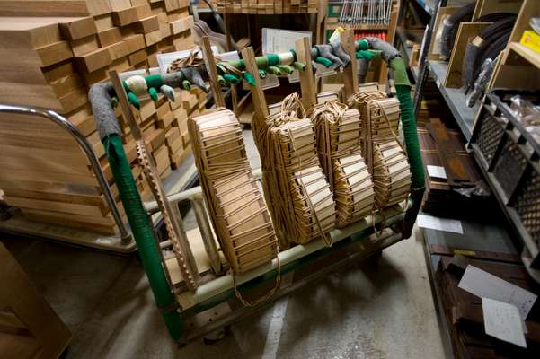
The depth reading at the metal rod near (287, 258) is 114 centimeters.
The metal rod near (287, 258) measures 4 centimeters across.
